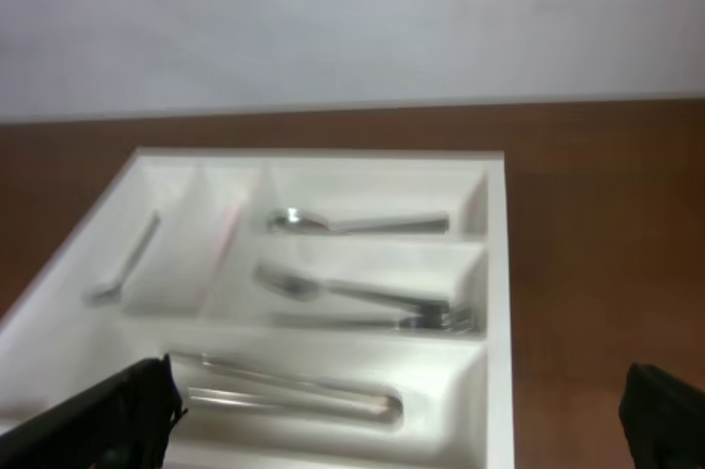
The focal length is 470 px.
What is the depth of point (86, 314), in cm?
45.9
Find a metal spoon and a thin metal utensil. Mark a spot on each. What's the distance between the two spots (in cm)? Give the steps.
Metal spoon: pixel (289, 219), depth ≈ 50.6 cm
Thin metal utensil: pixel (105, 294), depth ≈ 47.6 cm
Gap in the image plane ≈ 19.7 cm
Depth gap = 50.6 − 47.6 = 3.0 cm
Straight-line distance = √(gap in the image plane² + depth gap²) = √(19.7² + 3.0²) = 19.9 cm
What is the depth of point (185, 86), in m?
0.697
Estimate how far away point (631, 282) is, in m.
0.442
